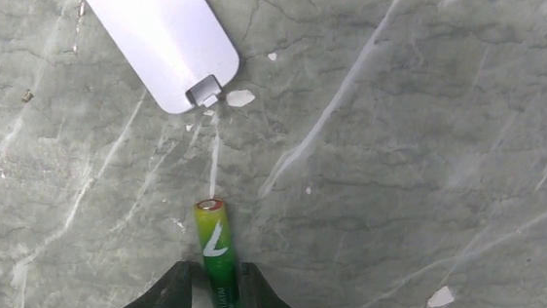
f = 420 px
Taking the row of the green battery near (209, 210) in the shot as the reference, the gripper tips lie below it.
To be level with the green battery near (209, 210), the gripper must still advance 0.7 centimeters.
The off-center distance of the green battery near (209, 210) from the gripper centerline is 0.1 centimeters left.
